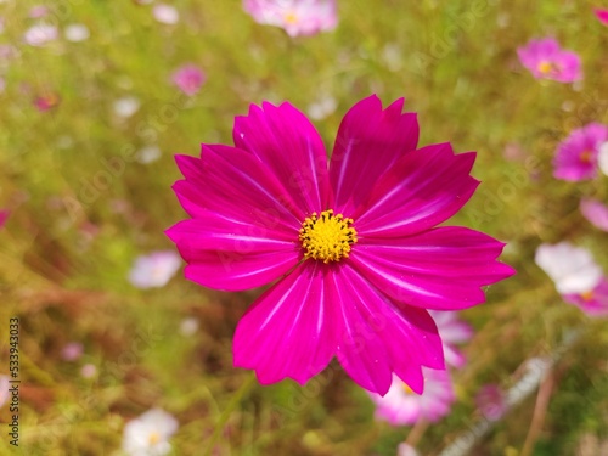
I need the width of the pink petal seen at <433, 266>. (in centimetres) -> ~1.7 cm
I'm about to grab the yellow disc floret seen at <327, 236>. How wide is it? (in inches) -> ~0.5 in
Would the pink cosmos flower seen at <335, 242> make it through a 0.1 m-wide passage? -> yes
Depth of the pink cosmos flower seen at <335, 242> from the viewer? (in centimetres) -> ~17.6 cm
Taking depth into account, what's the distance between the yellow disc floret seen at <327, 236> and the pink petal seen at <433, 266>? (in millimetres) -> ~25 mm
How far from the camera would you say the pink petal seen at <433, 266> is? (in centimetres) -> ~16.7 cm
